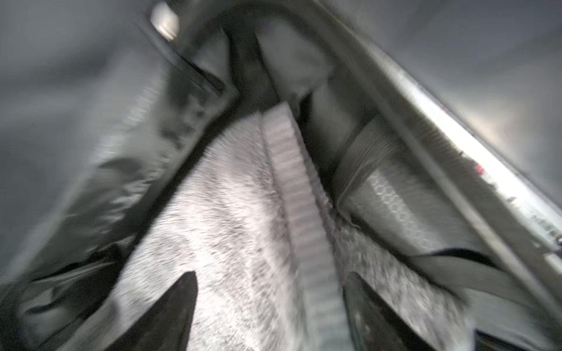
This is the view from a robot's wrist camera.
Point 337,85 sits 4.3 in from the camera.
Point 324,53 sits 4.0 in from the camera.
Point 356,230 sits 5.0 in from the camera.
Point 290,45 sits 4.3 in from the camera.
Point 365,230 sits 5.4 in from the camera.
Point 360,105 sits 4.2 in from the camera.
